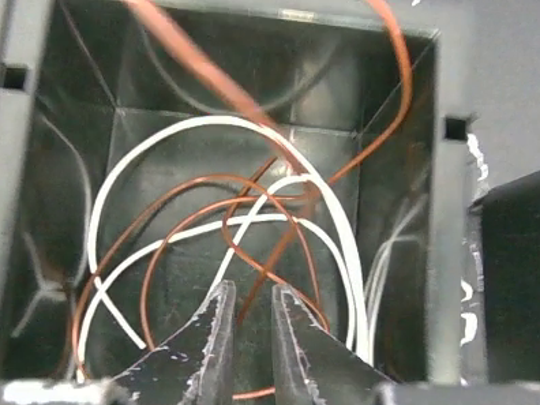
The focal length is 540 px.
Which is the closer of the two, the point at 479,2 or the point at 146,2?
point at 146,2
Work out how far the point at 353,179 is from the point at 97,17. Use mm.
112
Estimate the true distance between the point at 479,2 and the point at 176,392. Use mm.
225
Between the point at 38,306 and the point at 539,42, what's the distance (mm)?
226
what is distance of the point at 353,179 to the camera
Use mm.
213
